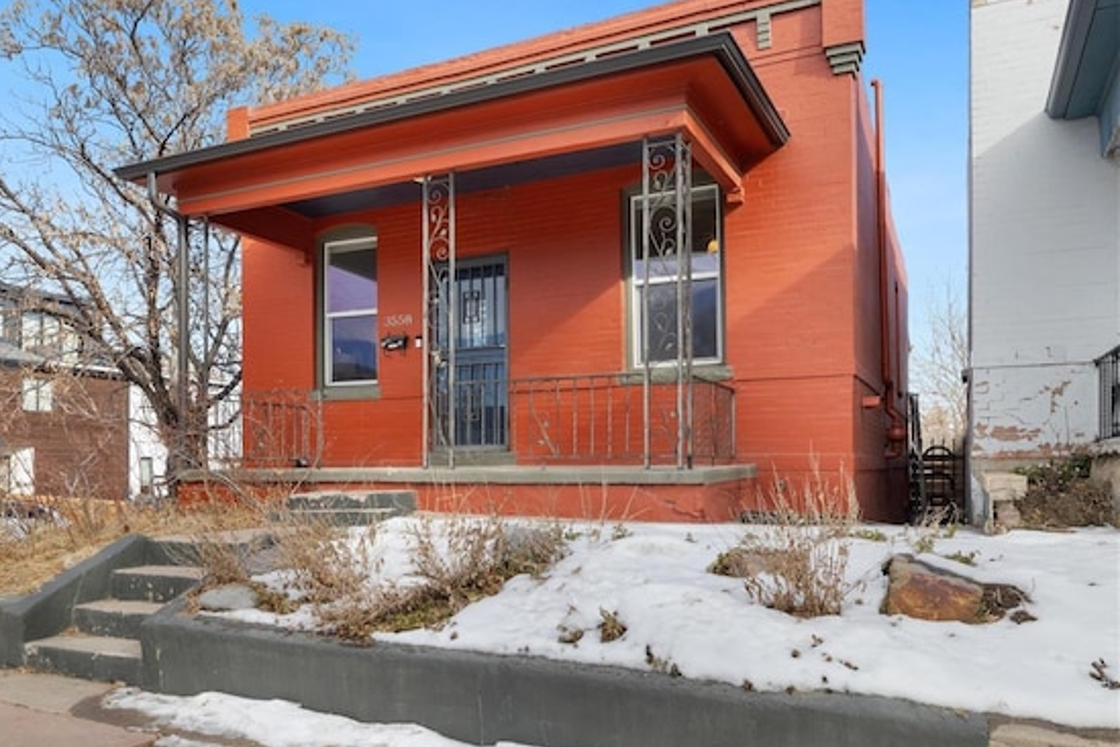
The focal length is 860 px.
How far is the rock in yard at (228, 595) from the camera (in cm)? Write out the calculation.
Endpoints: (197, 600), (257, 595)
Real span ≈ 38.7 cm
Apparent span = √((257 − 197)² + (600 − 595)²) = 60 px
Distance from the camera = focal length × real span / apparent span = 860 × 38.7 / 60 = 554.7 cm
